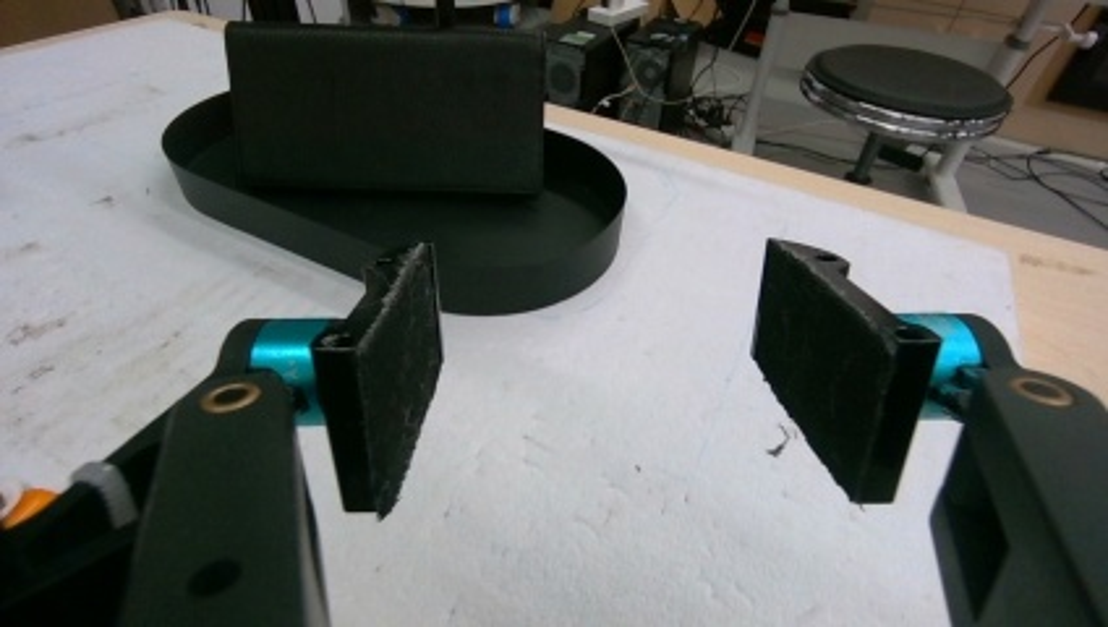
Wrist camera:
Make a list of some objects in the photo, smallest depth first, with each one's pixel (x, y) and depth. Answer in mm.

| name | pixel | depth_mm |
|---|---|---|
| black oval tray | [495, 254] | 313 |
| black rectangular case | [385, 108] | 332 |
| black round stool | [895, 92] | 851 |
| black computer tower | [584, 58] | 1496 |
| black computer tower | [665, 53] | 1577 |

